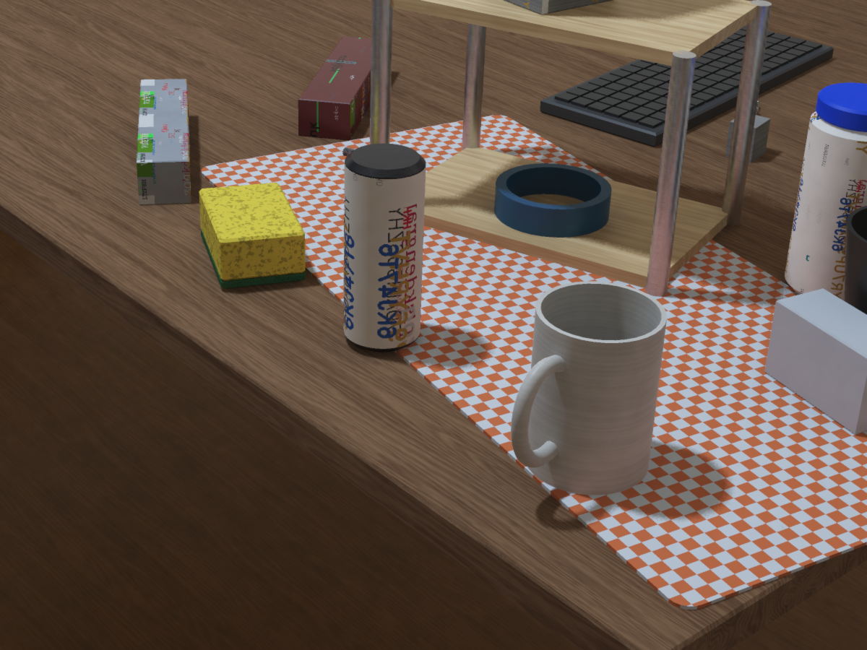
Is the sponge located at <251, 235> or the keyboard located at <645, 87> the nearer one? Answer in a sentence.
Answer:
For the sponge located at <251, 235> versus the keyboard located at <645, 87>, closer to the camera is the sponge.
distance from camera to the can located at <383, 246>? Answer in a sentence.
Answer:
Measured from the camera, the can located at <383, 246> is 98.0 cm away.
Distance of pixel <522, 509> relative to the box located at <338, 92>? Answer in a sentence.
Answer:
The distance from the box located at <338, 92> to pixel <522, 509> is 61.0 cm.
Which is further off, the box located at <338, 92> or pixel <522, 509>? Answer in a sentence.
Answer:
Of the pair the box located at <338, 92> and pixel <522, 509>, the one farther out is the box located at <338, 92>.
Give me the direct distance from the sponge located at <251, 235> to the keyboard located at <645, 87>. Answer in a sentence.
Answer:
The estimated distance from the keyboard located at <645, 87> to the sponge located at <251, 235> is 54.1 cm.
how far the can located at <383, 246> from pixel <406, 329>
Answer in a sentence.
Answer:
A string stretched from the can located at <383, 246> to pixel <406, 329> would measure 6.7 cm.
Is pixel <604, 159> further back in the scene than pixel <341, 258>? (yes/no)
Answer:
yes
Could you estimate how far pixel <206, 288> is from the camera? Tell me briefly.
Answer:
The camera's distance to pixel <206, 288> comes out to 110.1 cm.
